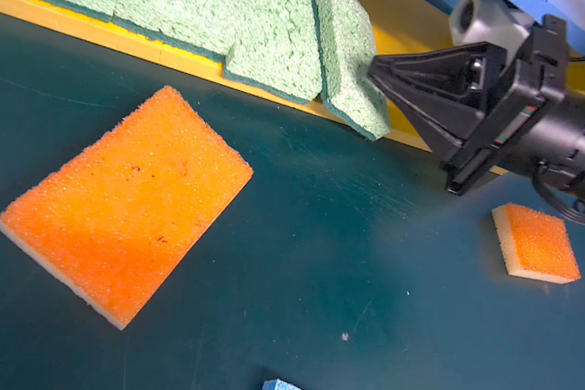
To carry something from the green sponge at <355, 99> over to the small orange sponge at <110, 222>, which direction in the camera image does the arm travel, left or right? -> Left.
With a depth crop keeping only points closer than some threshold, which of the small orange sponge at <110, 222> or the green sponge at <355, 99> could be kept while the other is removed? -> The small orange sponge.
Reading this image like a line of English text, which would you reach first, the green sponge at <355, 99> or the small orange sponge at <110, 222>? -> The small orange sponge.
